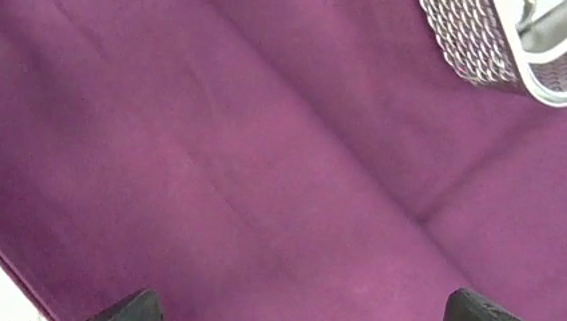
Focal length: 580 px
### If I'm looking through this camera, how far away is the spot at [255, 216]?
It's 28.0 centimetres away.

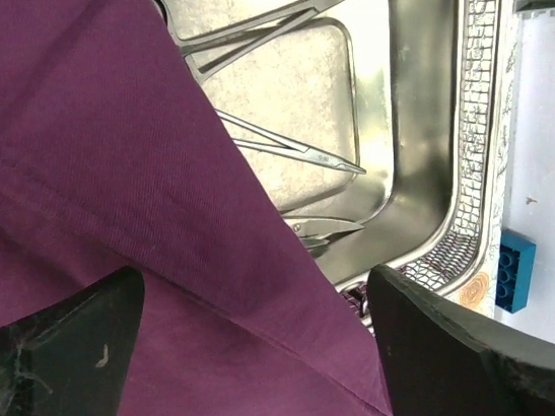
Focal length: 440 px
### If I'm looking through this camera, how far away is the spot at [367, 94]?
It's 25.5 centimetres away.

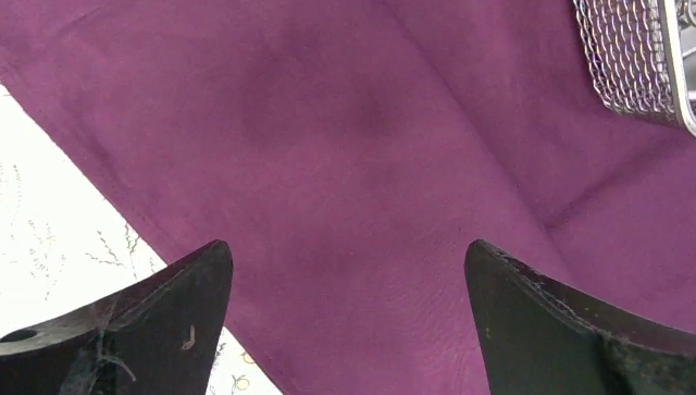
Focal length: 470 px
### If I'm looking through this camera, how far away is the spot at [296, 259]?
It's 24.6 centimetres away.

